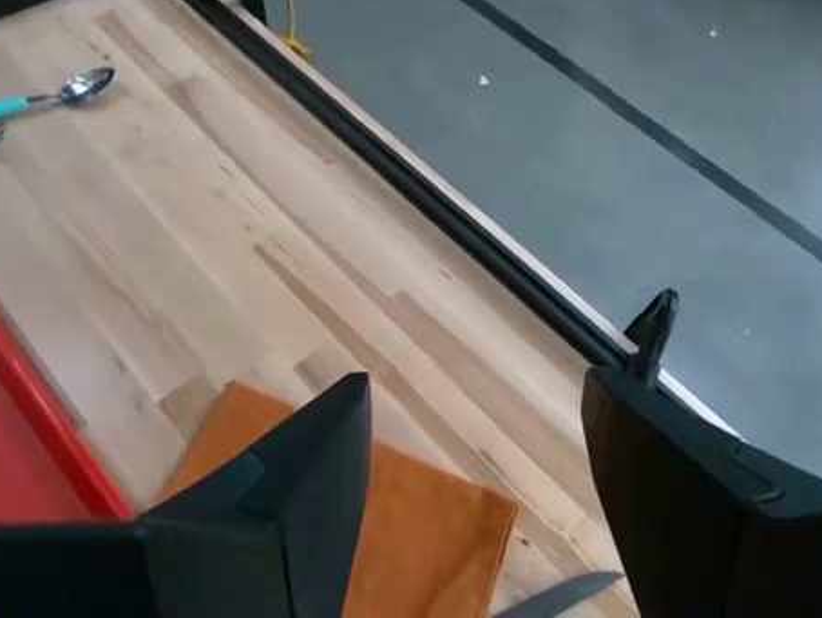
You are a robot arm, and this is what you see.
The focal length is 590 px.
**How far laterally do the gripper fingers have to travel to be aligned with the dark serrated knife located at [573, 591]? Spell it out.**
Right: ninety-two millimetres

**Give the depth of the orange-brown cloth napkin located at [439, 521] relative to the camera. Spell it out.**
Four hundred three millimetres

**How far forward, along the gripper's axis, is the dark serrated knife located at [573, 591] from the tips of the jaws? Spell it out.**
Two hundred one millimetres

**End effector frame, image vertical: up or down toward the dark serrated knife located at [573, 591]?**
Down

